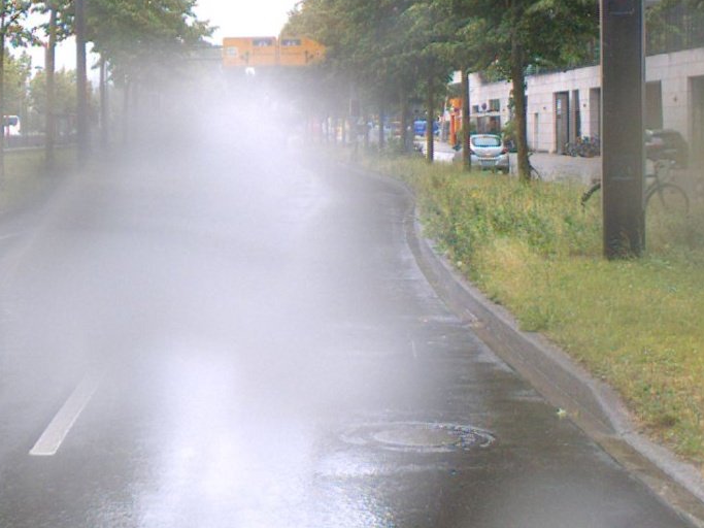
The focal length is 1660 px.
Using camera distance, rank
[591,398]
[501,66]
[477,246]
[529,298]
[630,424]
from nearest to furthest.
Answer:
1. [630,424]
2. [591,398]
3. [529,298]
4. [477,246]
5. [501,66]

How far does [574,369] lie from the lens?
10304 mm

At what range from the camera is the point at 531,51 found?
40.8 metres

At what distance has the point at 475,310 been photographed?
15291 mm

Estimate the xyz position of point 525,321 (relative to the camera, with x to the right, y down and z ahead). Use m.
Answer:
(1.28, 0.40, 12.46)

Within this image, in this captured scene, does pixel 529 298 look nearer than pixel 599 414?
No

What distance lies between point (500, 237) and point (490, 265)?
5.12ft

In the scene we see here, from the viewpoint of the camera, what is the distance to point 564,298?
13.5m

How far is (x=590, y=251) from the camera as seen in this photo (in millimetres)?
19220

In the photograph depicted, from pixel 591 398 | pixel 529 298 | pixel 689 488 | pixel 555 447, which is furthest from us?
pixel 529 298

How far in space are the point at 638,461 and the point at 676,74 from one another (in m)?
68.9

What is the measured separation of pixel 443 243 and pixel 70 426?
40.9ft

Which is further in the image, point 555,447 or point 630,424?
point 630,424

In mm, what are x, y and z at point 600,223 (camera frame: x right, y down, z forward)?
(2913, -467, 19638)

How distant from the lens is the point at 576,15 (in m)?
36.3

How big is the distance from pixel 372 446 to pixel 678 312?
14.6 ft

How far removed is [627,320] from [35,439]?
4887 mm

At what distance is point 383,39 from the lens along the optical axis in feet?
225

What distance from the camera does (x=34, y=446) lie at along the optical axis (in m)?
8.12

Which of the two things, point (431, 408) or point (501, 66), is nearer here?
point (431, 408)

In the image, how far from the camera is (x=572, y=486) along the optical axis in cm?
746

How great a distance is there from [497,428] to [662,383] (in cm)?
93

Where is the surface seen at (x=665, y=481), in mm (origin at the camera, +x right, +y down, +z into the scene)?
(1605, 1054, 8718)
